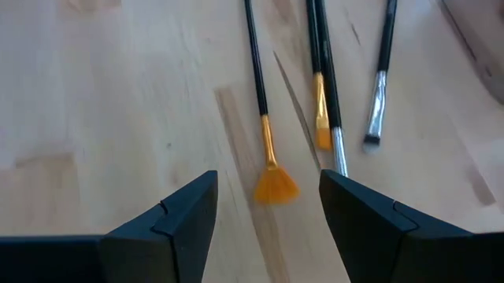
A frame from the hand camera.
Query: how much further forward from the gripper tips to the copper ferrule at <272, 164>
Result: 33 millimetres
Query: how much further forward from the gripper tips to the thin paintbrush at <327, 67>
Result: 67 millimetres
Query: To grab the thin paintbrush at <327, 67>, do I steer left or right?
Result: right
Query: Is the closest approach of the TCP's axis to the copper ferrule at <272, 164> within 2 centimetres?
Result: yes
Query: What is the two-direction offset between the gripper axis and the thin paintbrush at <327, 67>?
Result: right by 37 millimetres; up by 42 millimetres
